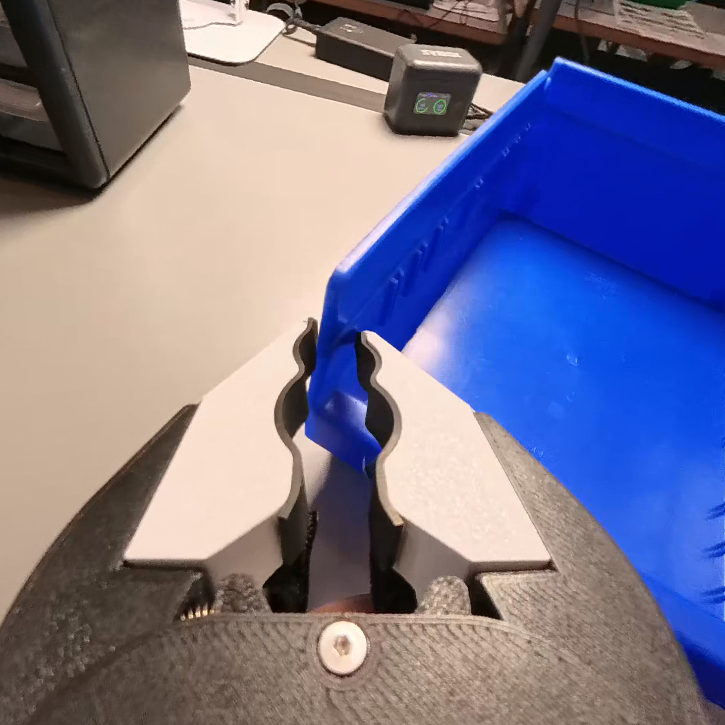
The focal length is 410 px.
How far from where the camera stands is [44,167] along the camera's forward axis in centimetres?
25.4

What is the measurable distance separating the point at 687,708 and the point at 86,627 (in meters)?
0.077

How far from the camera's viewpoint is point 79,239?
0.246m

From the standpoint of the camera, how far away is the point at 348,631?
0.052 m

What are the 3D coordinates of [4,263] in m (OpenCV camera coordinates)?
(-0.207, -0.057, 0.225)

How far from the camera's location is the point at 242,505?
0.071 meters

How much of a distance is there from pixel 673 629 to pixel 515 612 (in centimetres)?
9.5

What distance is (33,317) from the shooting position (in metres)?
0.208

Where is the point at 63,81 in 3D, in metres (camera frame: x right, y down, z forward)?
(-0.163, -0.153, 0.216)

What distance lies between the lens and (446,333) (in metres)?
0.250

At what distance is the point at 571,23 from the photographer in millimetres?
1317

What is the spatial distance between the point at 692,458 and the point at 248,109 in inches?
17.15

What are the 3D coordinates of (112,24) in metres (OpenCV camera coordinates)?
(-0.152, -0.204, 0.242)

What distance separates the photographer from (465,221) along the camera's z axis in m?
0.242

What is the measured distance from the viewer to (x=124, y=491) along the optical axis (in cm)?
7.2

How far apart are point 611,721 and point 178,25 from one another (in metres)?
0.439

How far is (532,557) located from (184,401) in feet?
0.574

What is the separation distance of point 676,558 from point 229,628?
22.0 centimetres
